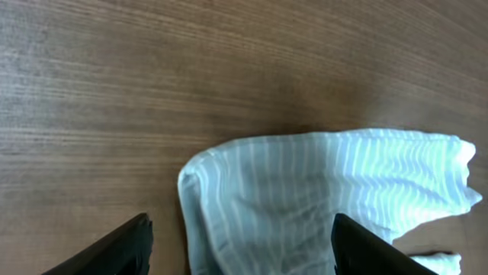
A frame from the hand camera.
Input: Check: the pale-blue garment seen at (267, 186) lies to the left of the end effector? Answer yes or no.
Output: No.
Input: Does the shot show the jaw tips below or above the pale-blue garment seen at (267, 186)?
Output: Below.
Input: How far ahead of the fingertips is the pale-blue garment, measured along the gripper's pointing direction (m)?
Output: 0.074 m.
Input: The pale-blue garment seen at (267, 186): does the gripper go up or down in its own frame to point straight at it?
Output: Down.
